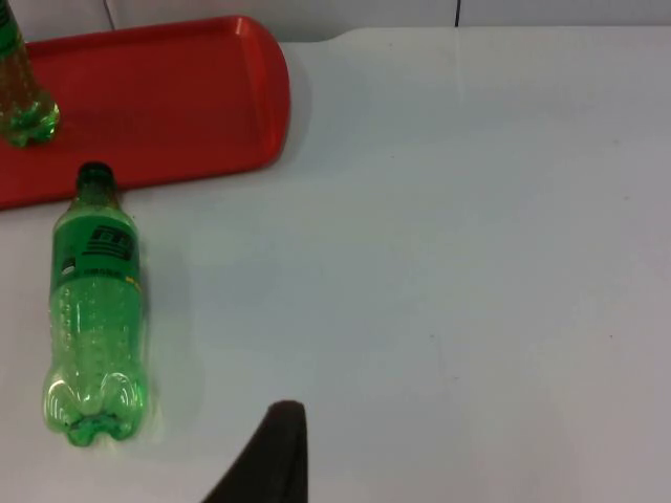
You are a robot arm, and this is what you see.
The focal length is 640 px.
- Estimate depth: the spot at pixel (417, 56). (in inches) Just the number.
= 27
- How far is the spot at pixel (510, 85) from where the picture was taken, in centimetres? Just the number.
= 65
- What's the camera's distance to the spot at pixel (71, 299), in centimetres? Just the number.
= 43
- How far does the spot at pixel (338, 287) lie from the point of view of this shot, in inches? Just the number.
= 19
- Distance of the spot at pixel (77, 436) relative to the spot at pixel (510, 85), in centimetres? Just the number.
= 51
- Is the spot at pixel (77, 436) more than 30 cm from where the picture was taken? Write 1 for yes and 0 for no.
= 1
